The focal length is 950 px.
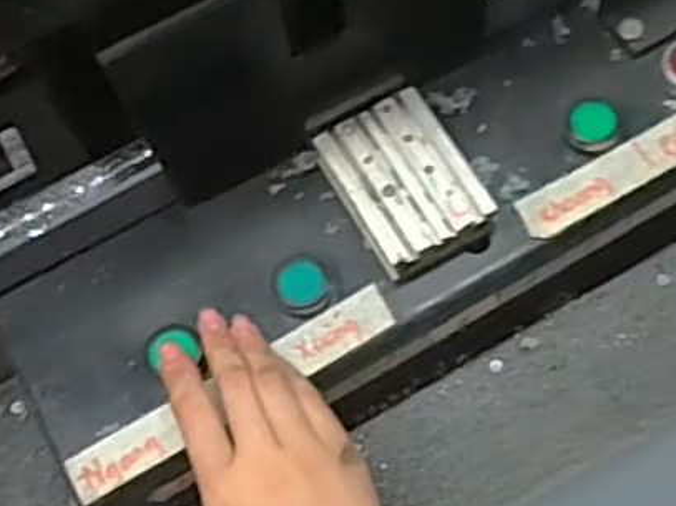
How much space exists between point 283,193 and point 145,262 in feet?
0.255

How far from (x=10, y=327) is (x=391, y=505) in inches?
8.44

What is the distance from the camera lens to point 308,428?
0.419 meters

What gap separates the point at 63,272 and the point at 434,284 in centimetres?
18.4

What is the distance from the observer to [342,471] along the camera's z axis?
0.416 meters

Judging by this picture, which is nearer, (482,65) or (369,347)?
(369,347)

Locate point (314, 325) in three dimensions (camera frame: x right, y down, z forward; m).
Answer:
(-0.011, 0.035, 0.460)

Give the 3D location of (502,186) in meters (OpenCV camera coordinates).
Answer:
(0.083, -0.033, 0.474)

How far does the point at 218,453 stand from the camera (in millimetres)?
411

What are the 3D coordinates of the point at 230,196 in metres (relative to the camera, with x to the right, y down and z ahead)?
(-0.055, -0.029, 0.489)

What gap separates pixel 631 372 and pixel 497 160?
142mm

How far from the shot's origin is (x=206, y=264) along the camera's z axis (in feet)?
1.568

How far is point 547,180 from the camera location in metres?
0.477

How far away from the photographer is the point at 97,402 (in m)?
0.452

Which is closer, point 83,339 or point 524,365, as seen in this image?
point 83,339

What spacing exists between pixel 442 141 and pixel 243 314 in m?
0.128

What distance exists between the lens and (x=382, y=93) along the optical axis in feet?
1.569

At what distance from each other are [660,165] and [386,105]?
142 millimetres

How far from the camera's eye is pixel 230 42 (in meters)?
0.471

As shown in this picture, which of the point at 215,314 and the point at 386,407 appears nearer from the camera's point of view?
the point at 215,314

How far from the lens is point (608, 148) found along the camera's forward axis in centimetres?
48.2
